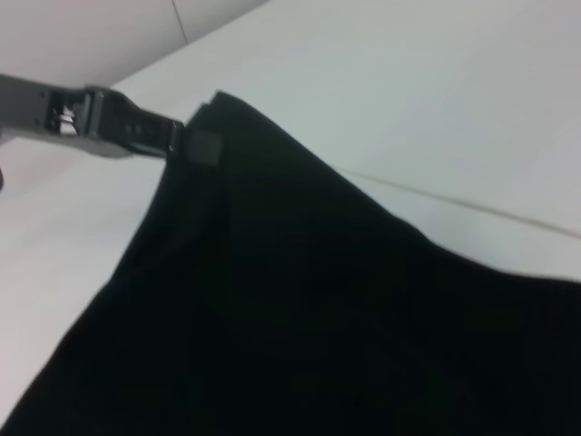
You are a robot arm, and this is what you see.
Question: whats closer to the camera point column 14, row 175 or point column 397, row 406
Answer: Point column 397, row 406

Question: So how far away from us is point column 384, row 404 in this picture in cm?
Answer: Around 27.4 cm

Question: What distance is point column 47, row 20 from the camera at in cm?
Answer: Around 70.7 cm

